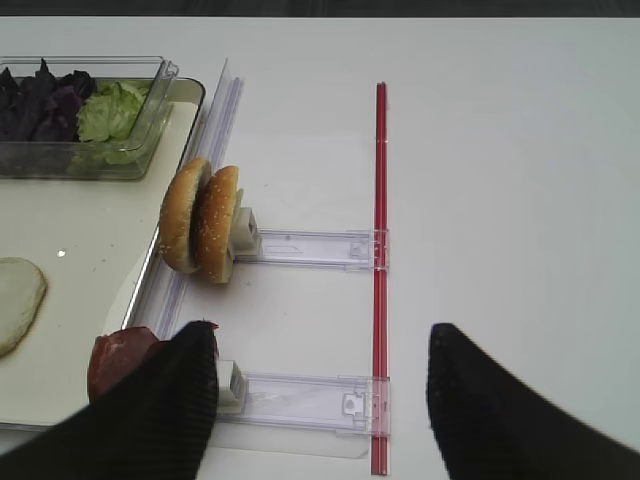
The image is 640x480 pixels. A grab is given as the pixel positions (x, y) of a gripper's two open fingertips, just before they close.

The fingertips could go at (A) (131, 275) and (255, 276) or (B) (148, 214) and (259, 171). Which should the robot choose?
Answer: B

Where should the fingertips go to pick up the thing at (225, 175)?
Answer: [[149, 233], [252, 202]]

